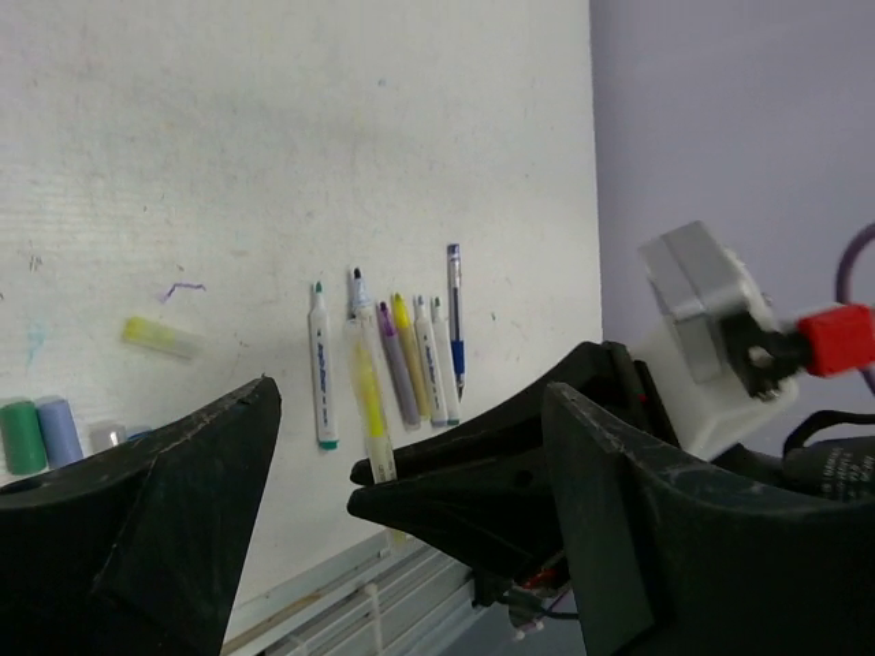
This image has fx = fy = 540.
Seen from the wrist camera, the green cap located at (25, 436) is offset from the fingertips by 16.8 centimetres left.
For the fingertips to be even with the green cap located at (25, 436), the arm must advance 2.7 centimetres.
